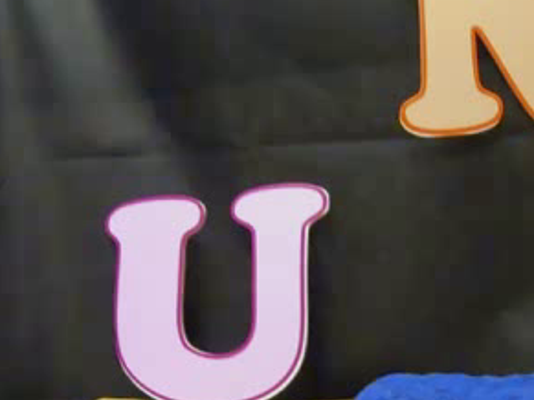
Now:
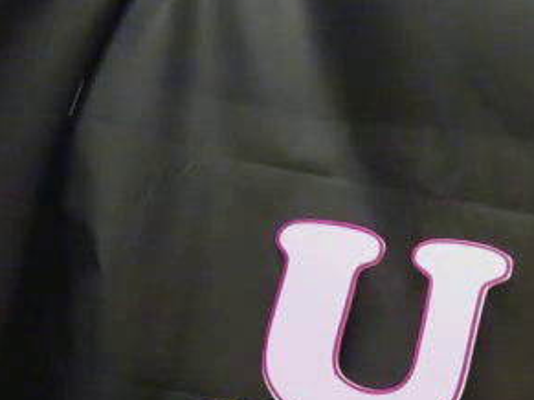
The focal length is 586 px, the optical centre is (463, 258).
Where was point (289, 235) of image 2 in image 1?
[115, 221]
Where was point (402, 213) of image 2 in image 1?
[216, 173]
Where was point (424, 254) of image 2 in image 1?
[243, 206]
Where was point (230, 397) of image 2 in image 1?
[99, 395]
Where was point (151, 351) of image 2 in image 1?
[17, 362]
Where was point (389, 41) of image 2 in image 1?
[172, 11]
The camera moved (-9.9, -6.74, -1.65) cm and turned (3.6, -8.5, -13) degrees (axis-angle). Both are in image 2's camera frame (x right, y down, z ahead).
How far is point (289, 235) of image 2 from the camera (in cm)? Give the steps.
In image 1: (115, 221)
Lens distortion: too large to triangulate
Depth by eye: about 71.8 cm
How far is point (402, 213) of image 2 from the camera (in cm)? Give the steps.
In image 1: (216, 173)
Lens distortion: too large to triangulate
Depth by eye: about 72.0 cm
